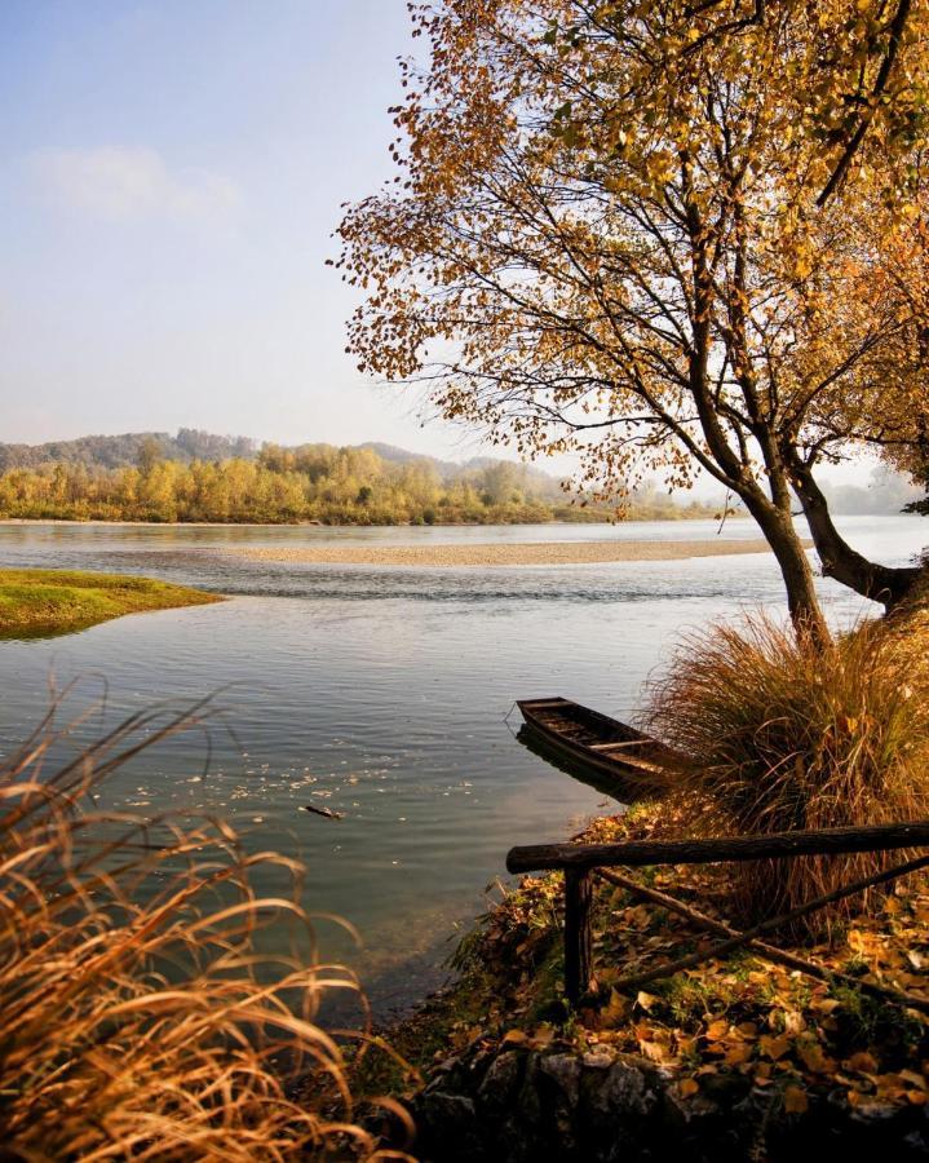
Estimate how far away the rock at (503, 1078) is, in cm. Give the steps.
Edge pixels: (519, 1050), (488, 1104)
Real size ≈ 37.0 cm
Size in the image = sqrt((519 - 488)^2 + (1104 - 1050)^2) = 62 px
Focal length ≈ 890 px
Depth = focal length * real size / size in the image = 890 * 37.0 / 62 = 531.1 cm
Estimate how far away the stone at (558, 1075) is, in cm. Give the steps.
Edge pixels: (571, 1056), (571, 1105)
Real size ≈ 27.9 cm
Size in the image = 1105 - 1056 = 49 px
Depth = focal length * real size / size in the image = 890 * 27.9 / 49 = 506.8 cm
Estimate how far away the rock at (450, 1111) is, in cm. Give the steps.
Edge pixels: (418, 1106), (475, 1114)
Real size ≈ 34.9 cm
Size in the image = sqrt((475 - 418)^2 + (1114 - 1106)^2) = 58 px
Depth = focal length * real size / size in the image = 890 * 34.9 / 58 = 535.5 cm
